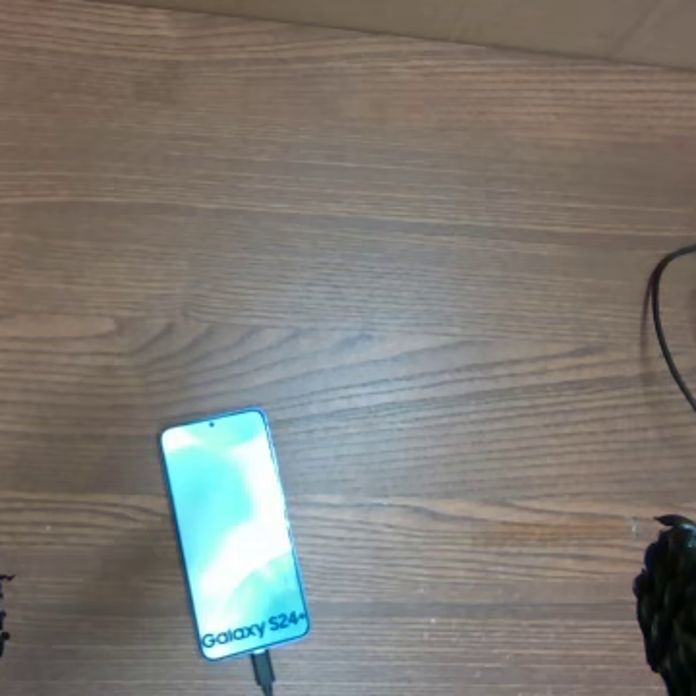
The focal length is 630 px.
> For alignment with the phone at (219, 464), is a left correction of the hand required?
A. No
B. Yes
B
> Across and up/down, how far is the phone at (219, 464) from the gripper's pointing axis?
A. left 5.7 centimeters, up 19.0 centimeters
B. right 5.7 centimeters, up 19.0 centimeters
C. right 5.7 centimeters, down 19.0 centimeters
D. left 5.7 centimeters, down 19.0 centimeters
D
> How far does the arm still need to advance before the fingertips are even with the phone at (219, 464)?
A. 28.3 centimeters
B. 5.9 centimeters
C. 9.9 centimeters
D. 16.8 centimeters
A
